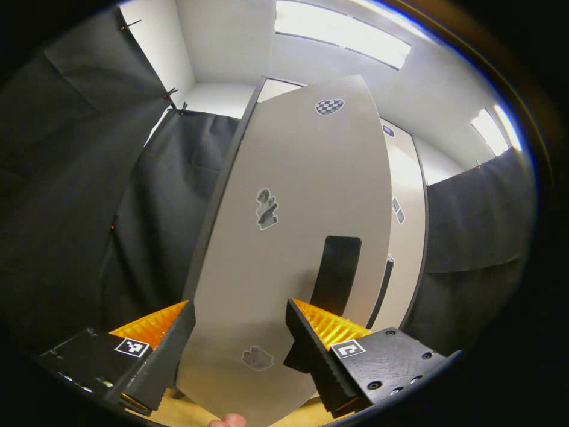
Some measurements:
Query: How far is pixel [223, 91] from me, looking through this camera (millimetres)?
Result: Pixel [223, 91] appears at a camera distance of 1566 millimetres.
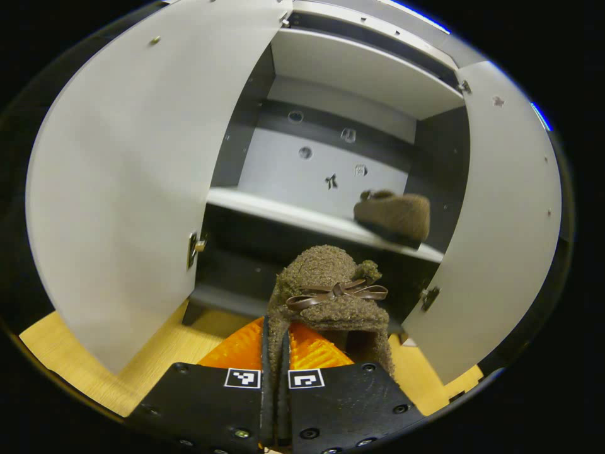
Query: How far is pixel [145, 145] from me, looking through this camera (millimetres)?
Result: Pixel [145, 145] appears at a camera distance of 105 millimetres.
